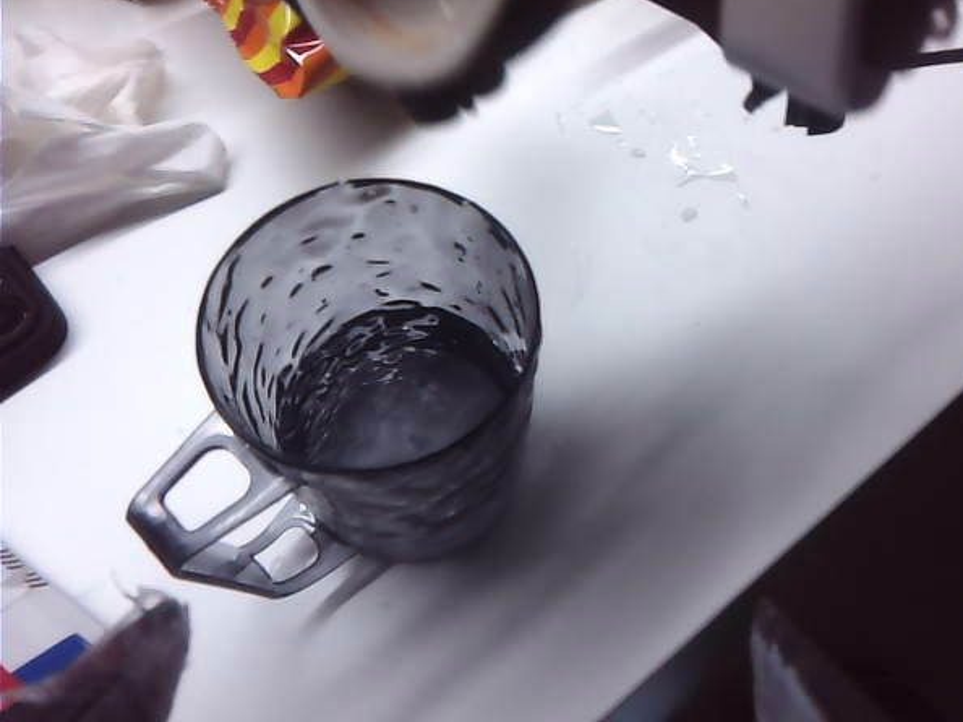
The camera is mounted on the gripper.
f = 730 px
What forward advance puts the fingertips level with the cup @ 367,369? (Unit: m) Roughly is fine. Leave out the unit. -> 0.14
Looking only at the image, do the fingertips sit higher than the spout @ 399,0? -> no
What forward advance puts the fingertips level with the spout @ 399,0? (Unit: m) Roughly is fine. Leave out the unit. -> 0.05
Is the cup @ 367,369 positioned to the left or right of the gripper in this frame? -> left
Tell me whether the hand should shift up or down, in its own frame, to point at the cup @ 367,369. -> down
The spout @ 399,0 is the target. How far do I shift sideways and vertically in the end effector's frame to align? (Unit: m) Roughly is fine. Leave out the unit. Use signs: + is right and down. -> (-0.01, -0.07)
